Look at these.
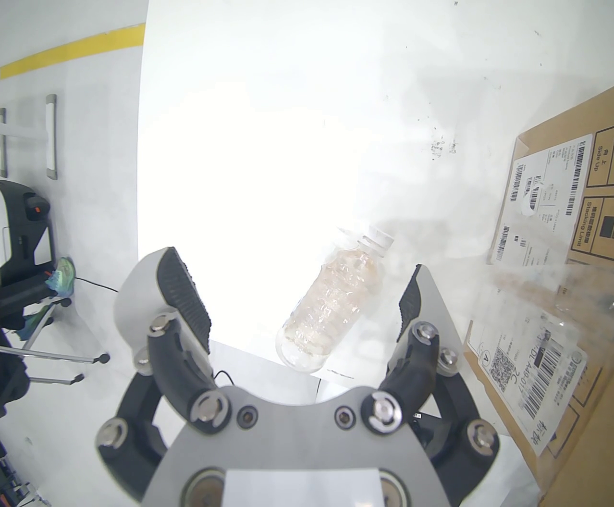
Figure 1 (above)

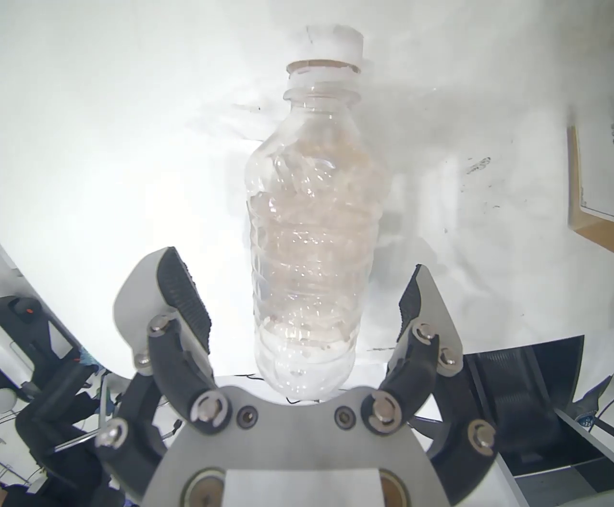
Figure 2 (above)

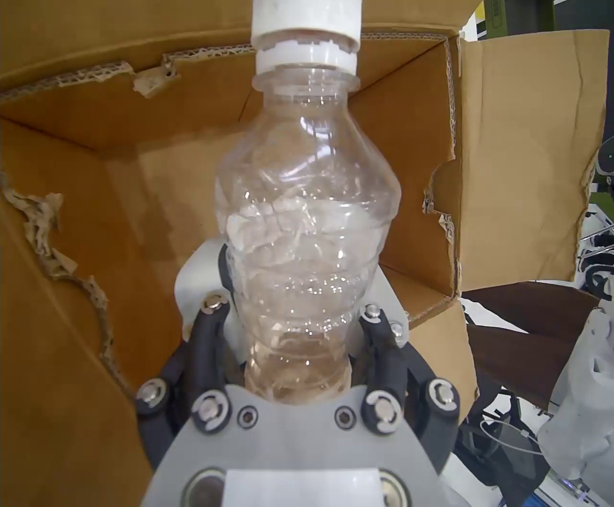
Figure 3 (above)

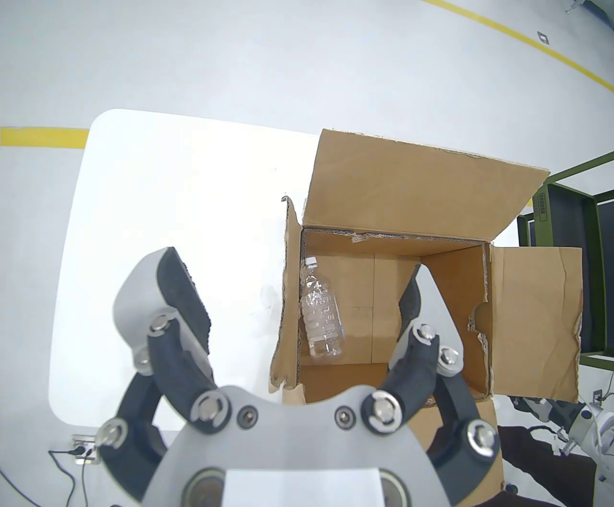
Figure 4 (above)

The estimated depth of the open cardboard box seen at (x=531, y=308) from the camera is 33 cm.
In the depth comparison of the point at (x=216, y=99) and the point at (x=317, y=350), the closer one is the point at (x=317, y=350).
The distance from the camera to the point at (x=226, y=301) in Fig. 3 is 9 cm.
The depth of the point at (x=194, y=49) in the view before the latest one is 11 cm.
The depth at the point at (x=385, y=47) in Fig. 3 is 16 cm.
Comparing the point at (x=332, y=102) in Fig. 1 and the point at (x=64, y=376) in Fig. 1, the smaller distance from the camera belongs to the point at (x=332, y=102) in Fig. 1.
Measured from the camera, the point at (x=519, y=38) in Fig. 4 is 173 cm away.
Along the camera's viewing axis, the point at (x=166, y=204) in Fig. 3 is 25 cm out.
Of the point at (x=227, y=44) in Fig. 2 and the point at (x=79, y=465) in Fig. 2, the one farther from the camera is the point at (x=79, y=465) in Fig. 2.
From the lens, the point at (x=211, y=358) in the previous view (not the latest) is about 7 cm away.
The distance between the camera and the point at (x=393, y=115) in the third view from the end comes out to 12 cm.
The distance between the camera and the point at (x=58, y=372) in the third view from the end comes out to 113 cm.
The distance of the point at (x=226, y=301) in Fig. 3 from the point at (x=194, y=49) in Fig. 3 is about 13 cm.
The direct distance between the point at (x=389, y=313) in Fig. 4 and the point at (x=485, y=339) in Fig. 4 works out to 17 cm.
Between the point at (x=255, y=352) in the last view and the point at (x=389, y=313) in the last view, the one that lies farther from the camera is the point at (x=389, y=313) in the last view.
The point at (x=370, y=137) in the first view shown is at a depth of 25 cm.
